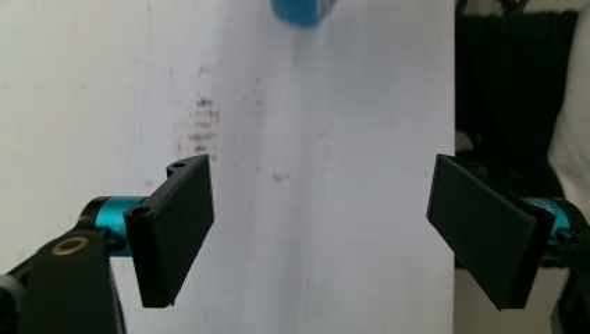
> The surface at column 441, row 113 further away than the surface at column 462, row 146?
nope
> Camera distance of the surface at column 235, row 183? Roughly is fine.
29cm
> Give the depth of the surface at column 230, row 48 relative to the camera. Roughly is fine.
30cm
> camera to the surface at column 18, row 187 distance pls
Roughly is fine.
30cm
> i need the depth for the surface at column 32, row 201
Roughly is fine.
30cm
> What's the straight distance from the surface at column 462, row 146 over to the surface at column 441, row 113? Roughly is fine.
19cm
